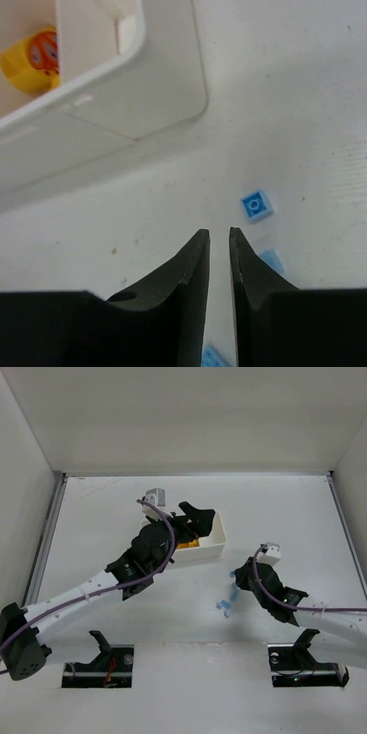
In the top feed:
the yellow brick at (31, 60) offset left or right of the jaws ... 15.8cm to the left
approach-axis distance from the jaw tips to the yellow brick at (31, 60) ... 17.2cm
